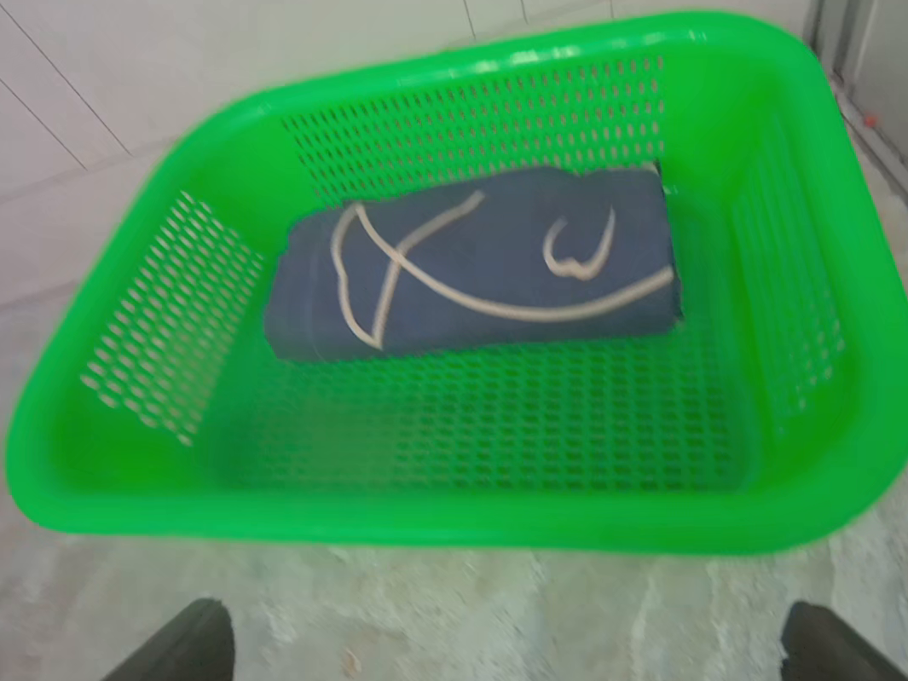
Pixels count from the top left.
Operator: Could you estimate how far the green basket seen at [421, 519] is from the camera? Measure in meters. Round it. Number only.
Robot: 0.20
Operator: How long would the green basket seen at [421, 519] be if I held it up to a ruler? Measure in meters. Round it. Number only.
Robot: 0.38
